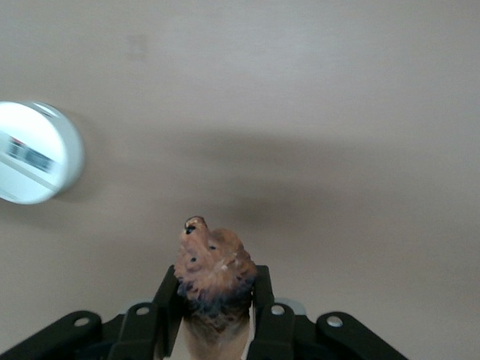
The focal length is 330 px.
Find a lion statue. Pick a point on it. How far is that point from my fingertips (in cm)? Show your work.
Where the fingertips would meet: pixel (217, 284), depth ≈ 16.4 cm
Lion statue: pixel (213, 263), depth ≈ 12.9 cm
Ahead = object depth - fingertip depth = 12.9 - 16.4 = -3.5 cm
Right of the fingertips ≈ 0.0 cm
Down from the fingertips ≈ -2.2 cm
Straight-line distance = sqrt(ahead^2 + right^2 + down^2) = sqrt((-3.5)^2 + 0.0^2 + (-2.2)^2) = 4.1 cm
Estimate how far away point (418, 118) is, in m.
0.36
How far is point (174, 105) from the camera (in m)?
0.38
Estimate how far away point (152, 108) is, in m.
0.38
